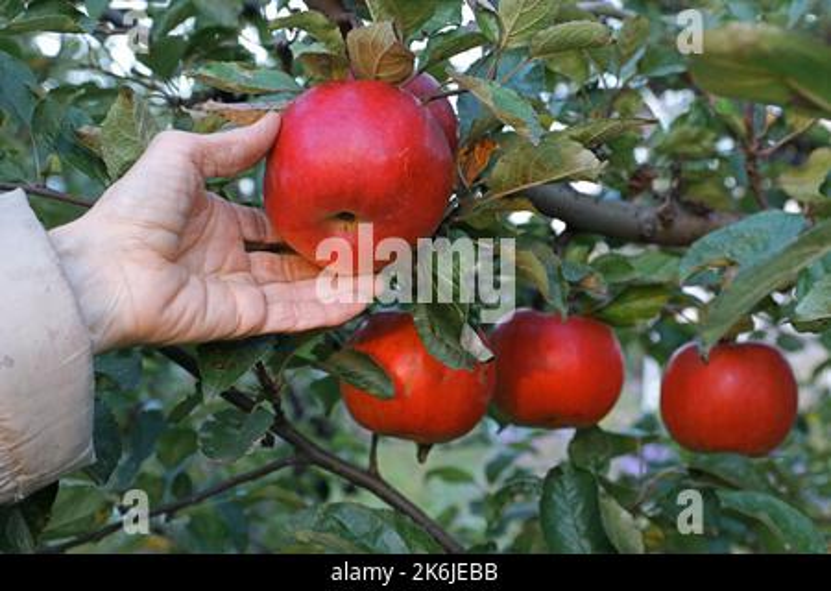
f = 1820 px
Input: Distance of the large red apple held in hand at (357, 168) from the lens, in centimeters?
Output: Measured from the camera, the large red apple held in hand at (357, 168) is 81.7cm away.
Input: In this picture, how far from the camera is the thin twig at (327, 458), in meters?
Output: In this image, the depth of the thin twig at (327, 458) is roughly 1.022m.
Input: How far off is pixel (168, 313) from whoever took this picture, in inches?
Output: The estimated depth of pixel (168, 313) from the camera is 34.5in.
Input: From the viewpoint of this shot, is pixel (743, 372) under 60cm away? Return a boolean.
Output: false
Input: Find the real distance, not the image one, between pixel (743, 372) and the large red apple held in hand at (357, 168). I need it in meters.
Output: Measured in 3D, the distance from pixel (743, 372) to the large red apple held in hand at (357, 168) is 0.368m.
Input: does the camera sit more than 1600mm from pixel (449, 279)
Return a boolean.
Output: false
